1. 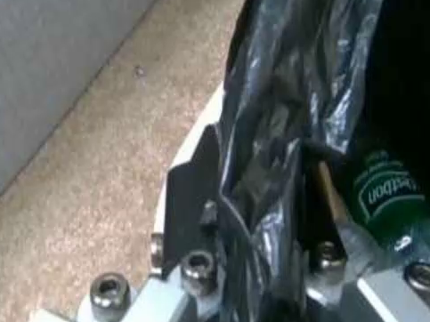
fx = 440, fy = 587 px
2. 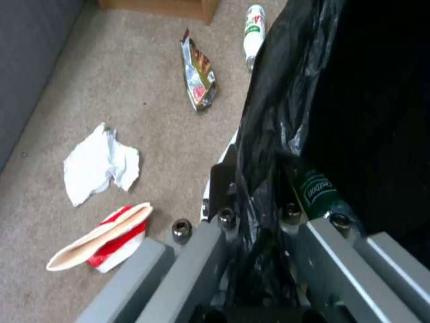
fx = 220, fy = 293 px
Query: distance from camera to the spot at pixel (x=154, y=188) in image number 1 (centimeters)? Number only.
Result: 43.8
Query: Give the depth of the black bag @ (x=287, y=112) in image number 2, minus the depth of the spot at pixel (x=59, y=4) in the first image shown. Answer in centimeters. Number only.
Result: -28.2
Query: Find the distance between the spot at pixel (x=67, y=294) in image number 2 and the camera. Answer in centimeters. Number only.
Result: 36.5
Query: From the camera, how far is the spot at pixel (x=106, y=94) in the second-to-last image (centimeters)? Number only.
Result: 48.6
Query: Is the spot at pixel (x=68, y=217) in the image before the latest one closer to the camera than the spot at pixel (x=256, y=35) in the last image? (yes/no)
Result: yes
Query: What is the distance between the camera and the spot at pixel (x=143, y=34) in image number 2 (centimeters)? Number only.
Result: 63.8
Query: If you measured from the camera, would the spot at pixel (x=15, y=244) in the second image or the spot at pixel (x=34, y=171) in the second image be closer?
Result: spot at pixel (x=15, y=244) in the second image
